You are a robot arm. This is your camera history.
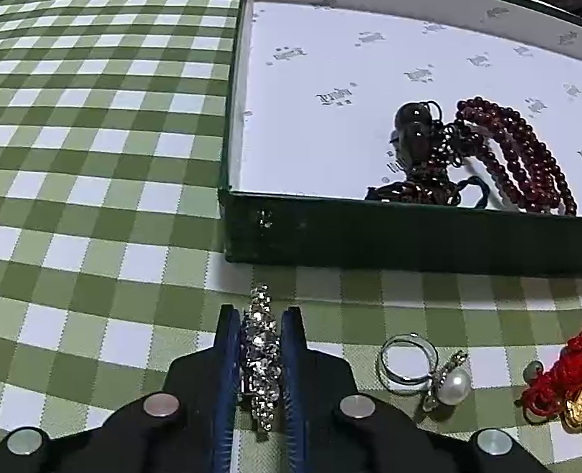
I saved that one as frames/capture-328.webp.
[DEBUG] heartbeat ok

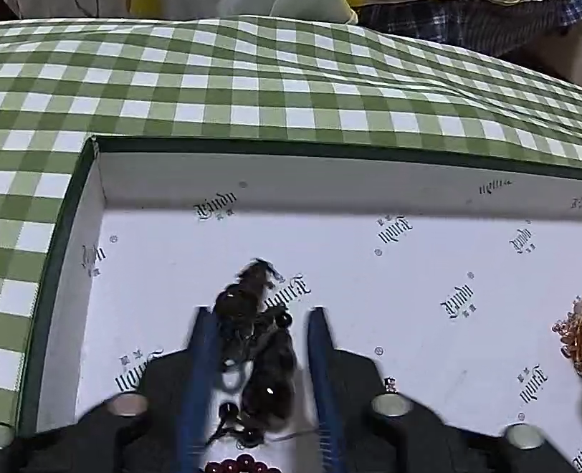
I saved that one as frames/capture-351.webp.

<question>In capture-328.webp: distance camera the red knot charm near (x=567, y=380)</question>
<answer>Approximately 4.7 inches.</answer>
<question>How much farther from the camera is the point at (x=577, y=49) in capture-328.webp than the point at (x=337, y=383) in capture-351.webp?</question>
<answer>7.6 inches.</answer>
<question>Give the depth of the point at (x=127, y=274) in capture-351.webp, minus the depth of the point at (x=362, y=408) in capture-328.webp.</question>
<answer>3.0 inches.</answer>
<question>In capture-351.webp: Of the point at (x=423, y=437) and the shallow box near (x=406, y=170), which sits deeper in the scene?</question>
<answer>The shallow box near (x=406, y=170).</answer>
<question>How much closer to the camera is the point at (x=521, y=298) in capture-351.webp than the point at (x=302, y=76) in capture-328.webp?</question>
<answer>1.2 inches.</answer>
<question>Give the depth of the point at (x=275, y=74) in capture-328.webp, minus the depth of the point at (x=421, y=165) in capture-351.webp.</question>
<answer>1.2 inches.</answer>
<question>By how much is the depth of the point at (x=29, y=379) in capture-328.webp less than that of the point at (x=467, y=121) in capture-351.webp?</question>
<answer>5.0 inches.</answer>
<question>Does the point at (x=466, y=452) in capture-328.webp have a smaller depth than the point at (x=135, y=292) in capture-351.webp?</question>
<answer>Yes.</answer>
